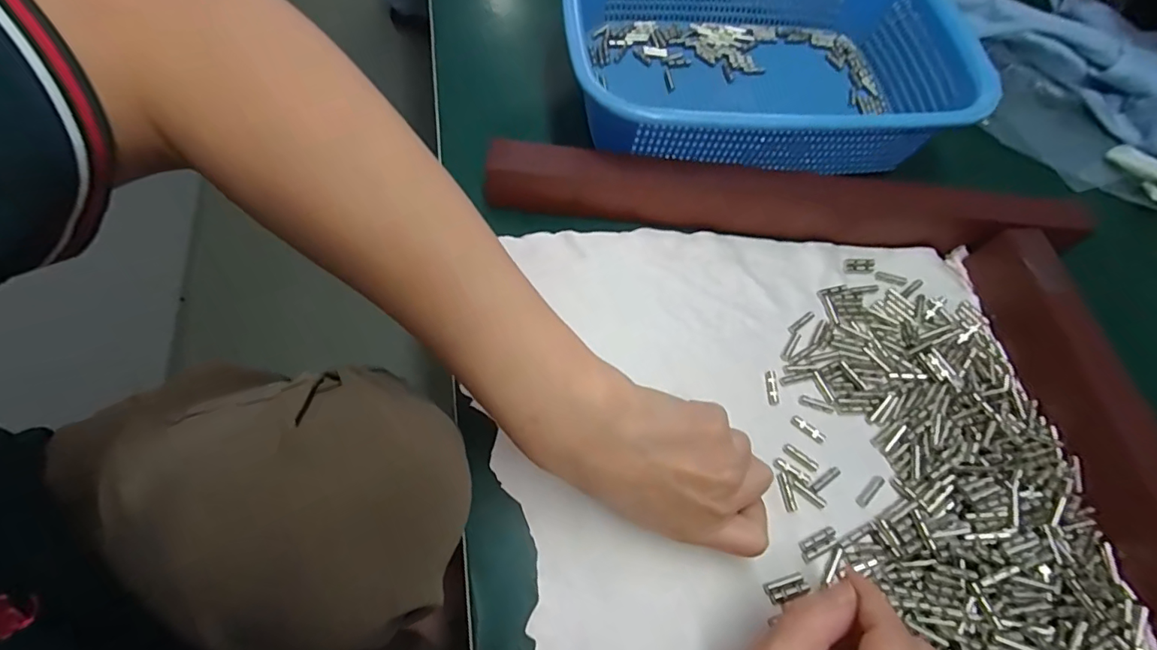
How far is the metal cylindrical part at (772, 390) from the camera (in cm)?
30.1
